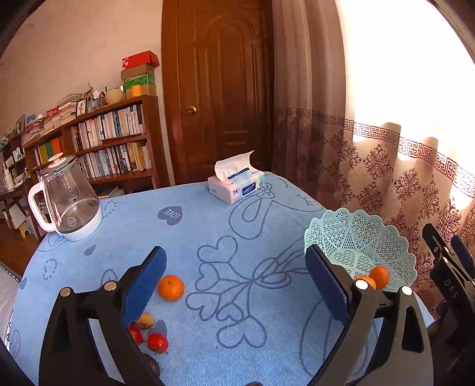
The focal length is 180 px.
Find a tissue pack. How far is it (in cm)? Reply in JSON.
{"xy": [230, 188], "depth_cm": 42.8}
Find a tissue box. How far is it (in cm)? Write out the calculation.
Pixel: (246, 181)
Edge pixels: (210, 192), (264, 179)
Apparent span = sqrt((264 - 210)**2 + (192 - 179)**2) = 56 px
True span ~ 14.9 cm
Distance from the camera = focal length * true span / apparent span = 180 * 14.9 / 56 = 47.9 cm
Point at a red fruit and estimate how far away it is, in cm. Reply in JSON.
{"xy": [157, 342], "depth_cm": 15.1}
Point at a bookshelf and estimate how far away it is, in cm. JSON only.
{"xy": [154, 177], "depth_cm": 119.7}
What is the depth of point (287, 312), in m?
0.206
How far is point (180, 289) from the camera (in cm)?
22.5
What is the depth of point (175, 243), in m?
0.331
